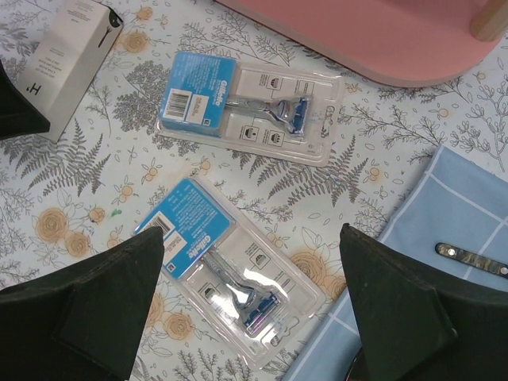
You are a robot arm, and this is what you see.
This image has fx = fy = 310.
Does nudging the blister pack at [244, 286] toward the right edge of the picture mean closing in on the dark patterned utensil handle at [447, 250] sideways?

Yes

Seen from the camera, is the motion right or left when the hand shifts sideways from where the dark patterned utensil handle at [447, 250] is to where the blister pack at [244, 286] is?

Left

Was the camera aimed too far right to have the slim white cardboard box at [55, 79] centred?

Yes

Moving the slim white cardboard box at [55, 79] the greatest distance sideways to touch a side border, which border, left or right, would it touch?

Right

